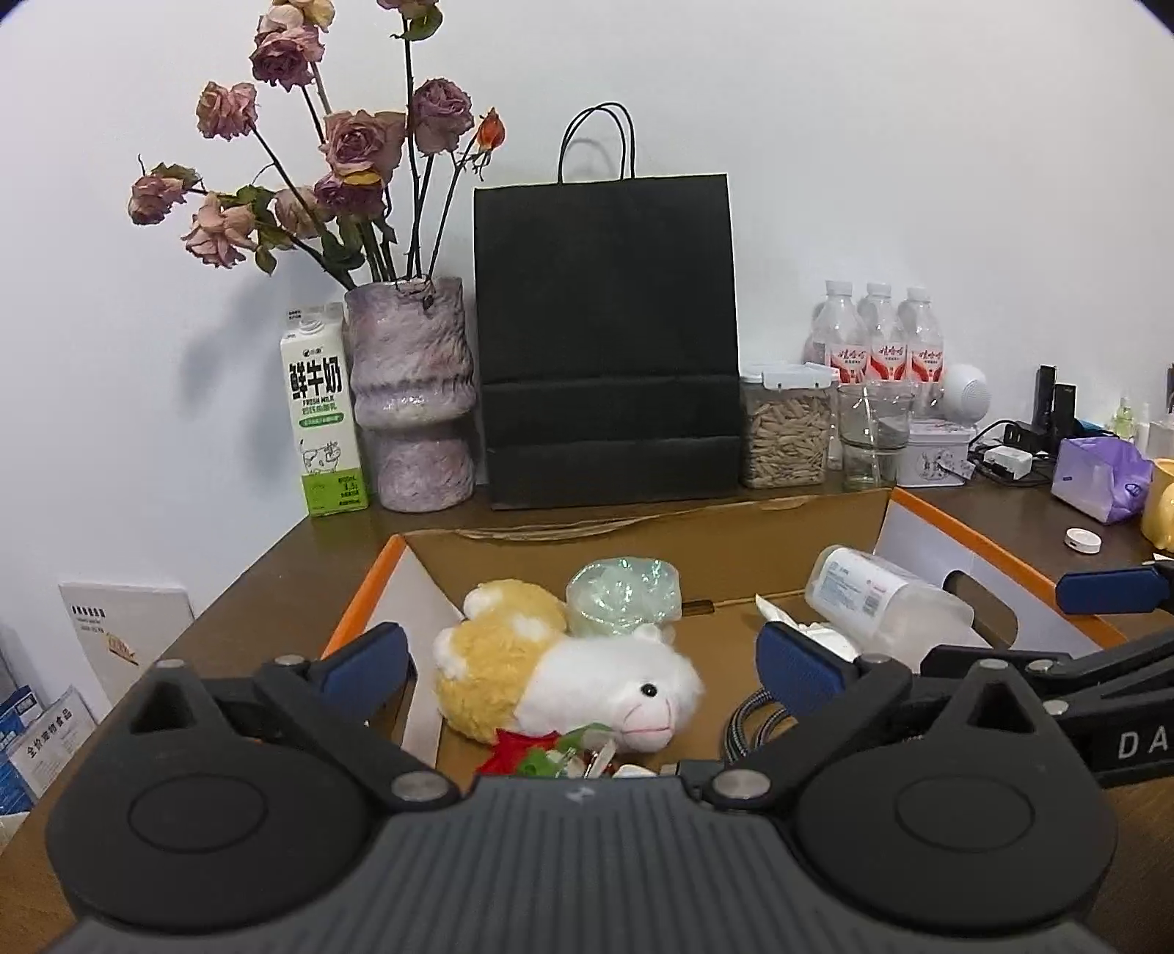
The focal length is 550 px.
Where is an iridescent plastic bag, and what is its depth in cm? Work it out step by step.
Pixel: (624, 595)
Endpoints: (566, 593), (681, 602)
Size in pixels = √((681 − 566)² + (602 − 593)²) = 115 px
Physical size ≈ 5.9 cm
Depth = focal length × physical size ÷ size in pixels = 550 × 5.9 ÷ 115 = 28.2 cm
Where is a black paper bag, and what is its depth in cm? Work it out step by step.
Pixel: (604, 338)
Endpoints: (477, 350), (737, 334)
Size in pixels = √((737 − 477)² + (350 − 334)²) = 260 px
Physical size ≈ 25.3 cm
Depth = focal length × physical size ÷ size in pixels = 550 × 25.3 ÷ 260 = 53.5 cm
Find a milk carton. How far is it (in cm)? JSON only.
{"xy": [322, 418], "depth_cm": 54.5}
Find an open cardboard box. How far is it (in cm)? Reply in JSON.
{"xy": [734, 557], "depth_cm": 33.6}
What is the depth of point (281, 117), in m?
0.51
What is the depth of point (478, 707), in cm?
21.7
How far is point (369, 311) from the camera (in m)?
0.49
